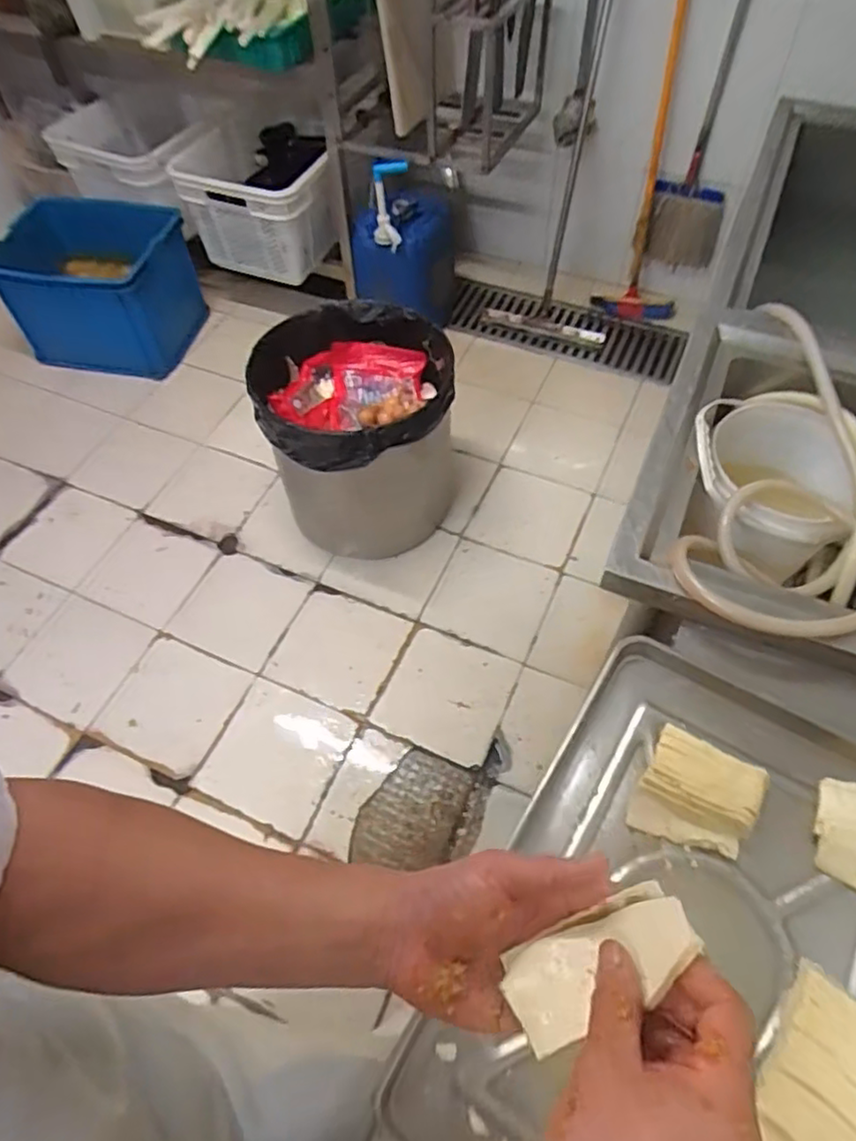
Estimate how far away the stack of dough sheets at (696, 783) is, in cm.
72.6
